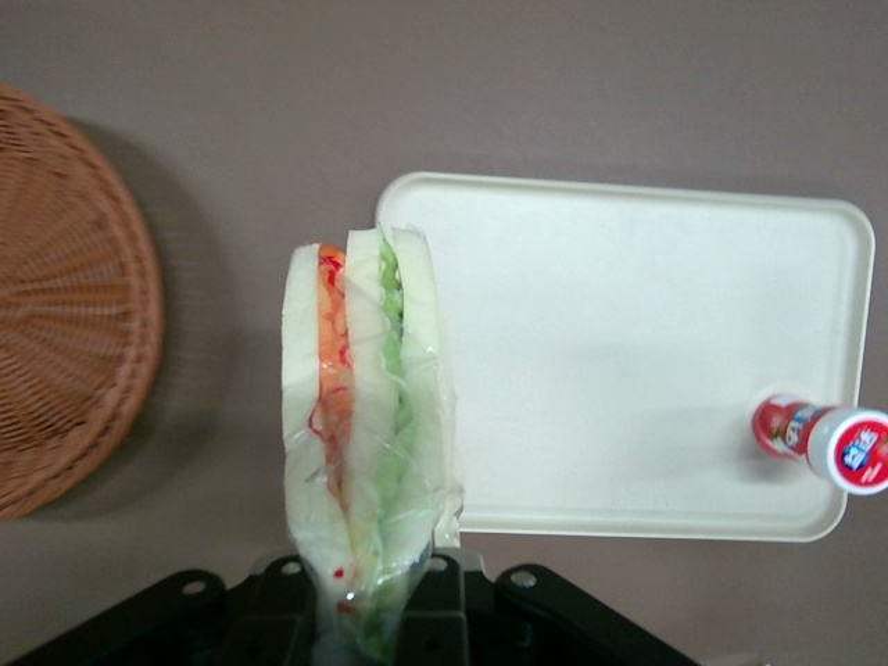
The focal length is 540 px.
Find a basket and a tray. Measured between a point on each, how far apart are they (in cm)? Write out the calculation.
Basket: at (63, 307), depth ≈ 38.0 cm
Tray: at (625, 361), depth ≈ 41.4 cm
Offset in the image plane ≈ 41.2 cm
Depth offset = 41.4 − 38.0 = 3.4 cm
Total distance = √(offset in the image plane² + depth offset²) = √(41.2² + 3.4²) = 41.3 cm
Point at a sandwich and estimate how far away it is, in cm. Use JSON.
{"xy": [365, 444], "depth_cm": 12.0}
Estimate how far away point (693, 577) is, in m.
0.430
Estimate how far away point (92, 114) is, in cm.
38.6
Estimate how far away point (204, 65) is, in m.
0.387
